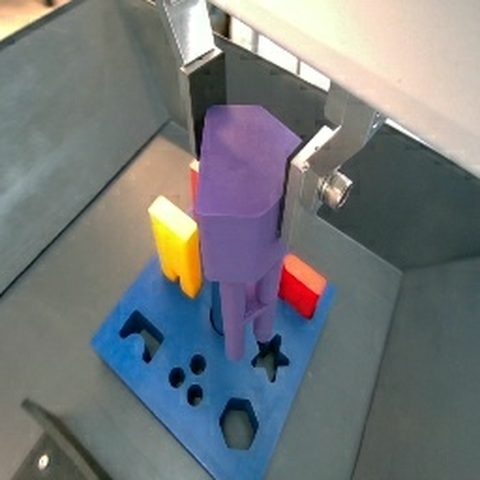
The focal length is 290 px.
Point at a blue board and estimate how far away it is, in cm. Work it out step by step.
Position in the image: (179, 368)
Opposite edges: (108, 317), (294, 391)
Size in pixels = √((294 - 108)² + (391 - 317)²) = 200 px
Physical size ≈ 23.8 cm
Depth = focal length × physical size / size in pixels = 290 × 23.8 / 200 = 34.5 cm
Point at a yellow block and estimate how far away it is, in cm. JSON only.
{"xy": [175, 233], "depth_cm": 30.7}
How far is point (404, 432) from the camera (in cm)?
33.4
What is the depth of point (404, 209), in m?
0.434
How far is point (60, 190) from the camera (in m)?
0.472
